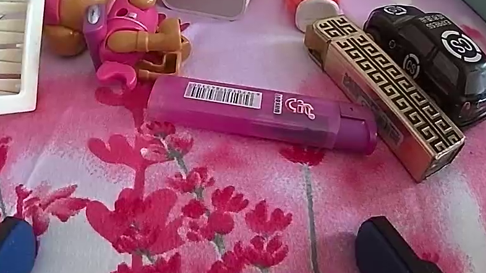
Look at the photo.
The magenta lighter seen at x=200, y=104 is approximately 1.7 cm in width.
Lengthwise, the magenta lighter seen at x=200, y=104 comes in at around 8.0 cm.
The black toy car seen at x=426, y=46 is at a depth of 12.6 cm.
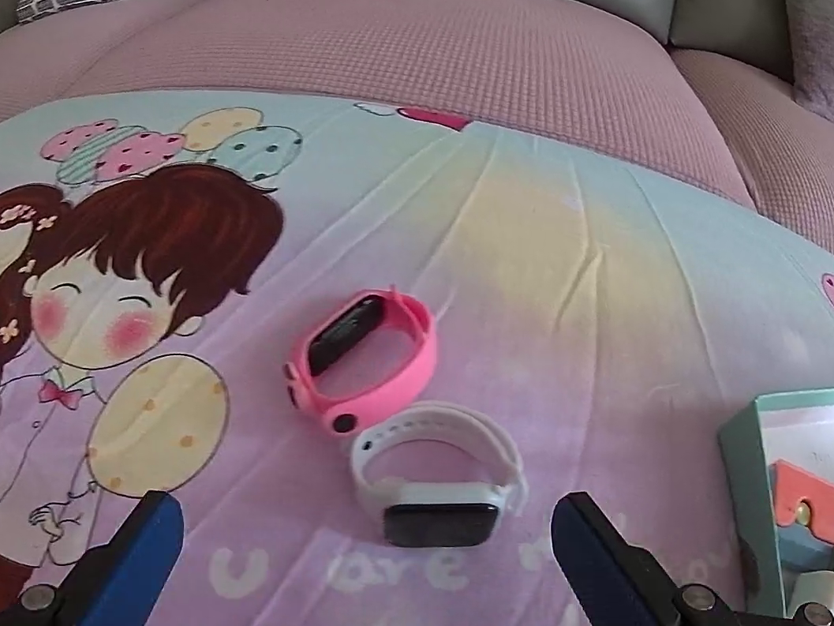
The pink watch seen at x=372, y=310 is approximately 5.9 cm in width.
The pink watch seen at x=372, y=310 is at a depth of 19.6 cm.
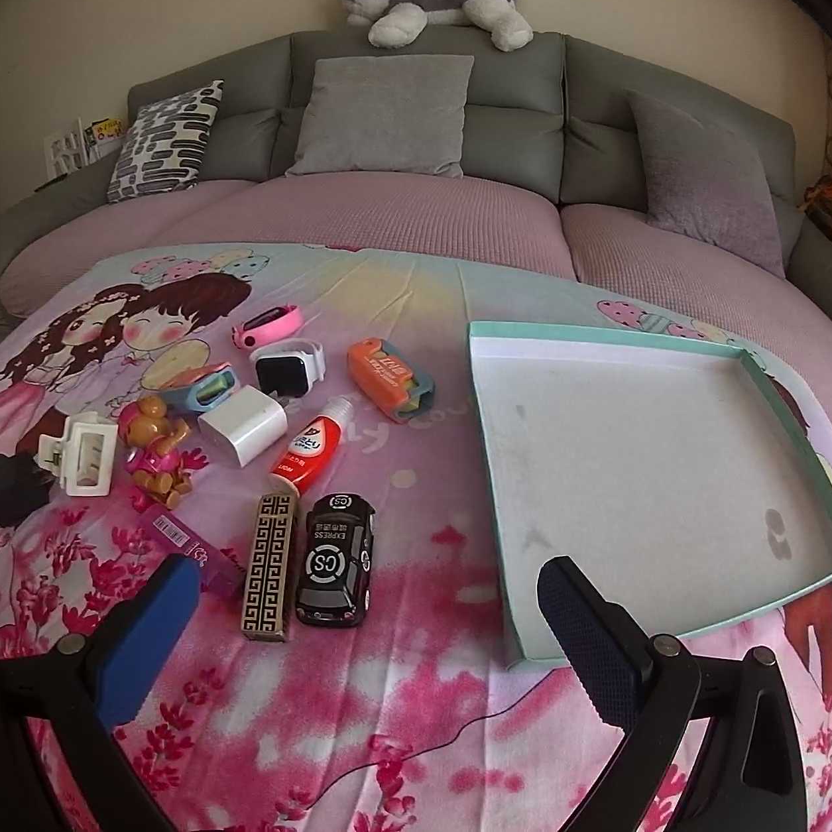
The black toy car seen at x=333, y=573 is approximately 3.1 cm in width.
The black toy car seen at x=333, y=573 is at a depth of 16.9 cm.
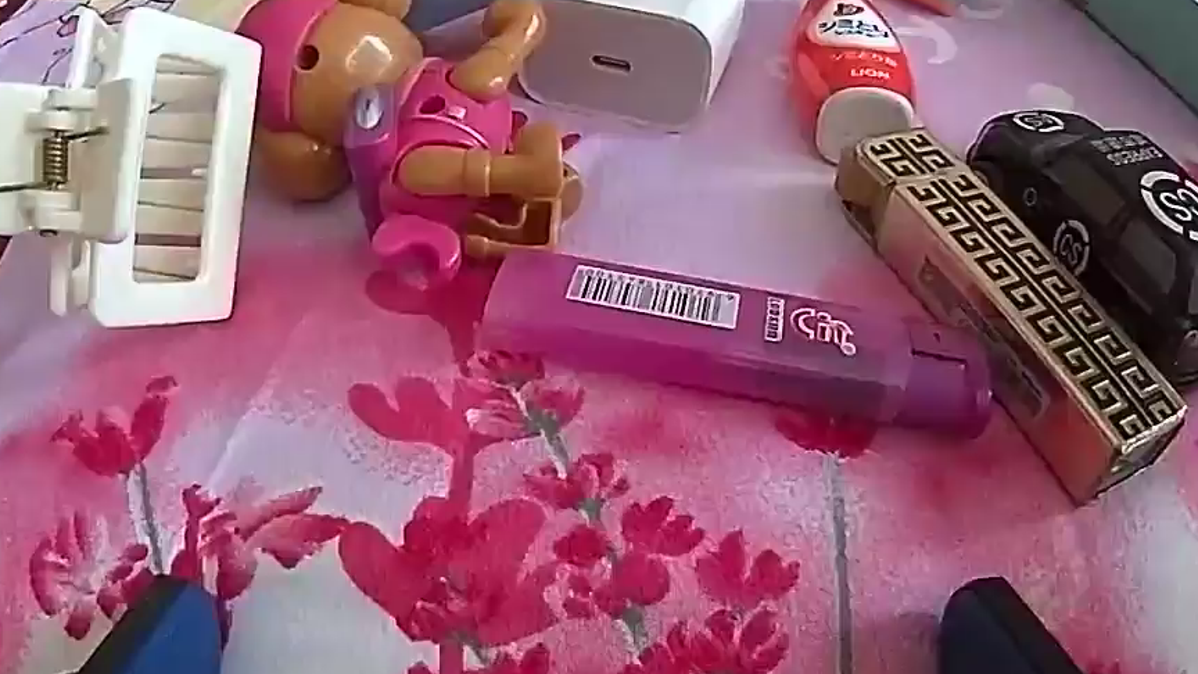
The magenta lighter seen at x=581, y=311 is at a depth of 13.0 cm.
